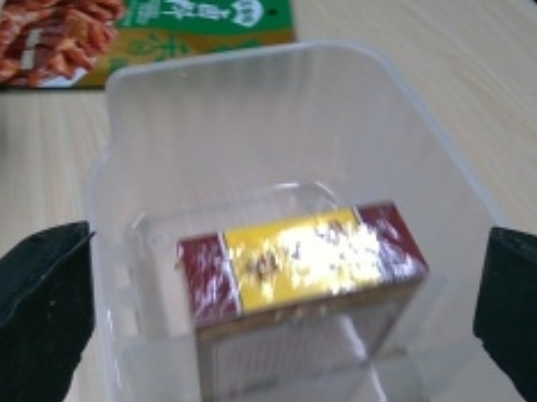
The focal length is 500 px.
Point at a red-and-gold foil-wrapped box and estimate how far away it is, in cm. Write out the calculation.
Pixel: (322, 272)
Edges: (193, 322), (428, 272)
Apparent size = √((428 − 193)² + (322 − 272)²) = 240 px
Real size ≈ 5.7 cm
Distance from the camera = focal length × real size / apparent size = 500 × 5.7 / 240 = 11.9 cm
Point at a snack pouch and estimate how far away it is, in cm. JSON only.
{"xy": [88, 24], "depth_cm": 37.2}
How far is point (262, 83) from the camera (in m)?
0.238
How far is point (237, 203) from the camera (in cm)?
28.7
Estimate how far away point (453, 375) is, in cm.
20.4
